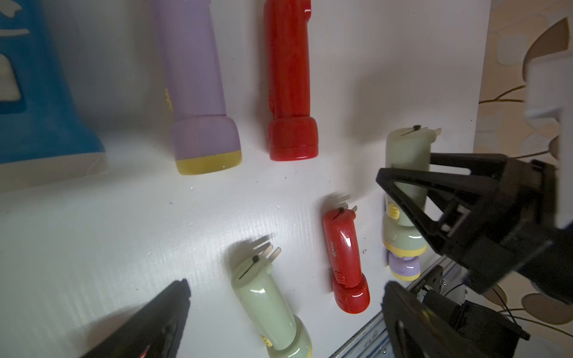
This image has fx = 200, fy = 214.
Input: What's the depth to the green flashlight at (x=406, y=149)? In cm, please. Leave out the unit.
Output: 19.2
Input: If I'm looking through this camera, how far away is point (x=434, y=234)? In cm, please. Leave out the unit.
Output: 17.8
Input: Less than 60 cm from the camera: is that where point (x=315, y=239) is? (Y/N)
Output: Y.
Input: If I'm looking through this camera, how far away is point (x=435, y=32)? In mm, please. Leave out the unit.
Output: 320
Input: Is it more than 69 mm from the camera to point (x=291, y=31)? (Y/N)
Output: Y.
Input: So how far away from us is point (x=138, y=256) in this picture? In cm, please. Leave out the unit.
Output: 15.1
